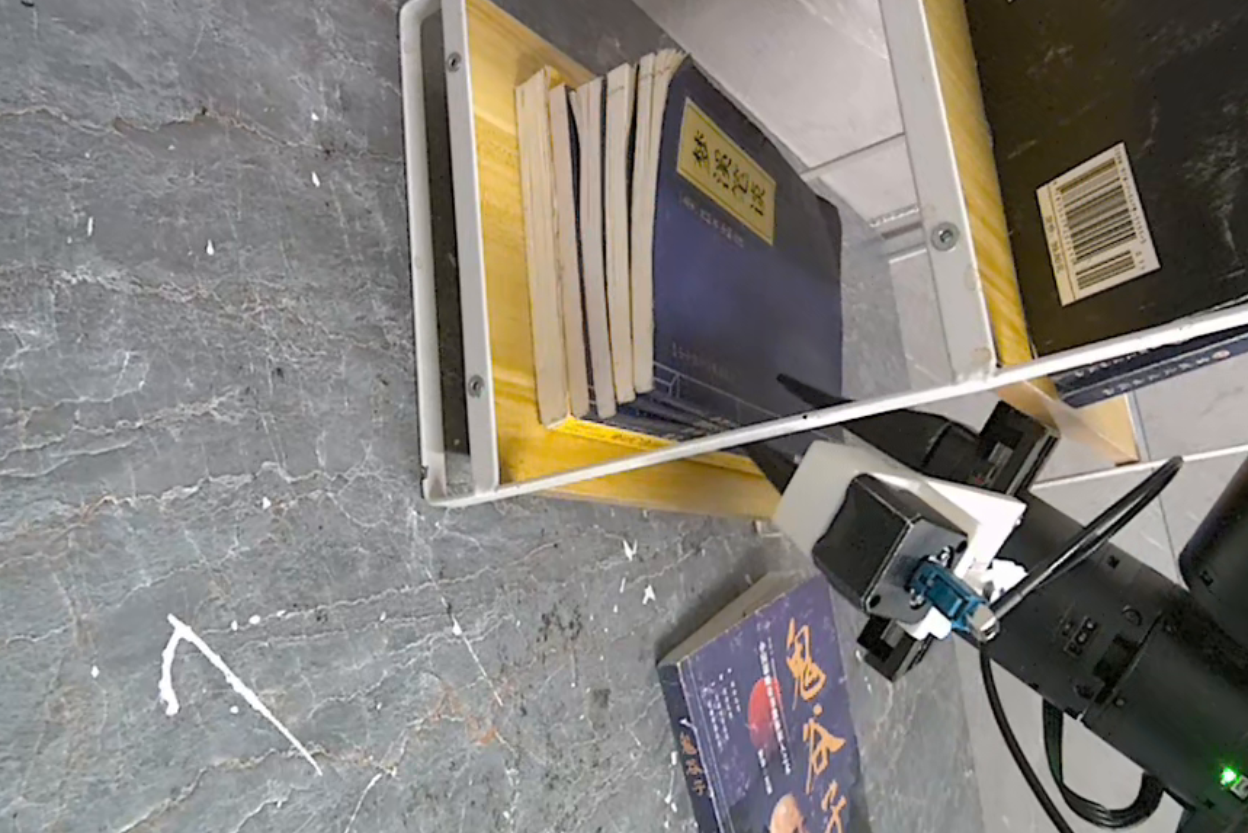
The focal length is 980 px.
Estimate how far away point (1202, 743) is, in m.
0.32
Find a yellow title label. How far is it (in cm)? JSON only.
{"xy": [719, 167], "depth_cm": 42.0}
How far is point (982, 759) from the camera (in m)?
0.86
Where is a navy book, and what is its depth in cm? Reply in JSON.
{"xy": [759, 689], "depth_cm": 51.5}
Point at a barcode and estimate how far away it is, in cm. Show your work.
Location: (1097, 234)
Endpoints: (1075, 167), (1111, 286)
Span in pixels = sqrt((1111 - 1075)**2 + (286 - 167)**2) = 124 px
True span ~ 3.7 cm
Distance = focal length * true span / span in pixels = 980 * 3.7 / 124 = 29.2 cm
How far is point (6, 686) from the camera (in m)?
0.24
